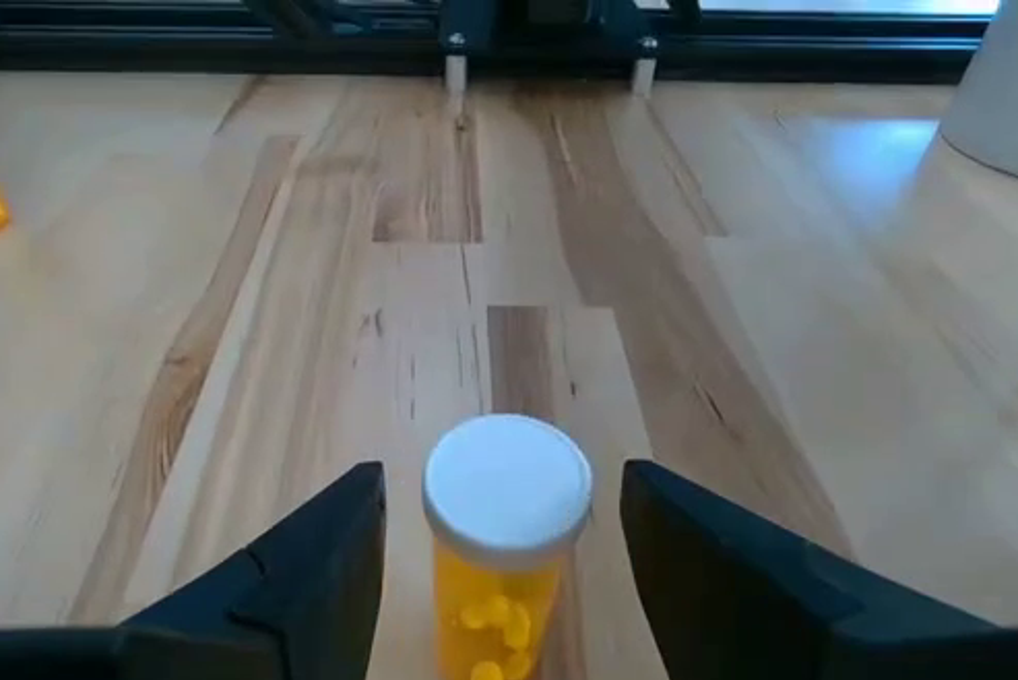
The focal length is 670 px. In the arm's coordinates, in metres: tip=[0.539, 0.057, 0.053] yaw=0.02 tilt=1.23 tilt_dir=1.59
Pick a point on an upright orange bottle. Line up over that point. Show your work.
Upright orange bottle: pixel (500, 552)
Where the gripper would land: (516, 487)
Offset right in the picture ≈ -0.004 m
Offset up in the picture ≈ -0.015 m
Picture right, in the arm's axes = (cos(yaw), sin(yaw)) = (cos(0.02), sin(0.02)) = (1.000, 0.020)
Picture up, in the arm's axes = (-sin(yaw), cos(yaw)) = (-0.020, 1.000)
Move = offset right * picture right + offset up * picture up = -0.004 * (1.000, 0.020) + (-0.015) * (-0.020, 1.000) = (-0.004, -0.015) m
New position = tip + move = (0.539, 0.057) + (-0.004, -0.015) = (0.535, 0.042) m
Distance to move = sqrt((-0.004)^2 + (-0.015)^2) = 0.016 m
Lined up to begin with (within 0.02 m)? 0.016 < 0.02, so yes
